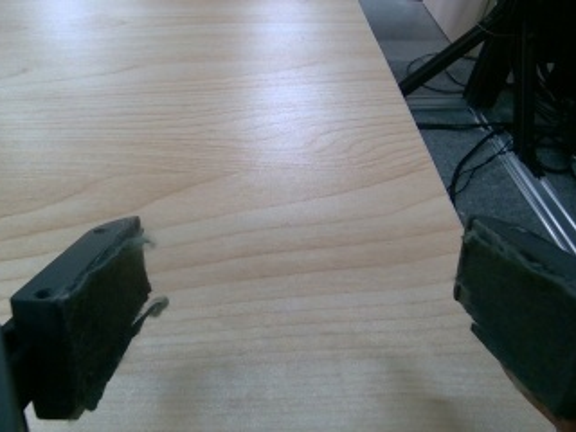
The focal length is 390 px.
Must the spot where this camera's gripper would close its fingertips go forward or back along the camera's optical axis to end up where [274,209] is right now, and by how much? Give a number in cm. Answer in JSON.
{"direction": "forward", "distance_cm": 4.2}

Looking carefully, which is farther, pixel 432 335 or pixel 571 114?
pixel 571 114

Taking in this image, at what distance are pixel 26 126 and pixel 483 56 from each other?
144.3cm

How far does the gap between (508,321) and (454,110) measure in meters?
1.497

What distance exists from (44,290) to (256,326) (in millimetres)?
70

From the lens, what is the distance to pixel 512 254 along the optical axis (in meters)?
0.078

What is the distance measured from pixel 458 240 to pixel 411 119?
7.4cm

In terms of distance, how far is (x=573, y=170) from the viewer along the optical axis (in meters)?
1.212

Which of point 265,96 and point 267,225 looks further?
point 265,96

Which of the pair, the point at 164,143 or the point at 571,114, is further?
the point at 571,114

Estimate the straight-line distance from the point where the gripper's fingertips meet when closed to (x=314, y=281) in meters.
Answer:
0.026

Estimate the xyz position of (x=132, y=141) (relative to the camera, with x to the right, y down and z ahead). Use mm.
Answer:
(-73, -35, 180)

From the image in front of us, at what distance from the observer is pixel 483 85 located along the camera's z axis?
135.8 centimetres

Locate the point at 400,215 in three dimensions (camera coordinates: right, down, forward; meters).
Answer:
(0.044, 0.000, 0.155)

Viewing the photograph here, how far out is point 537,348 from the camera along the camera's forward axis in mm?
73

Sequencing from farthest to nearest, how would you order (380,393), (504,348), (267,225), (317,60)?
(317,60)
(267,225)
(380,393)
(504,348)

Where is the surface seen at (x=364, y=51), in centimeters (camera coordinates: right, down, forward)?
(4.6, -10.0, 23.9)

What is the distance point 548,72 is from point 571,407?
1389mm

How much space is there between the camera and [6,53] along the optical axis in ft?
0.764

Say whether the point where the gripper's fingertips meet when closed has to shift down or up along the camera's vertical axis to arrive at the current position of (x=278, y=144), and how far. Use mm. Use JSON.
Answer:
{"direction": "up", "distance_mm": 41}

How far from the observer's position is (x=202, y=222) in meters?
0.149

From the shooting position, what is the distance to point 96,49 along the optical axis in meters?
0.237

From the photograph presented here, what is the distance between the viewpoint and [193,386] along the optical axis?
110 mm

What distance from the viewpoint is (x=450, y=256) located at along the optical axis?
0.143m

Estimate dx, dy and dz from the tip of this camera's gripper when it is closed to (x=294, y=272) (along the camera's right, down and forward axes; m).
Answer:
(-0.001, 0.011, 0.024)

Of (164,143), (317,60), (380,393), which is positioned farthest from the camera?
(317,60)

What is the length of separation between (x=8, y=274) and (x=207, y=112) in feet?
0.372
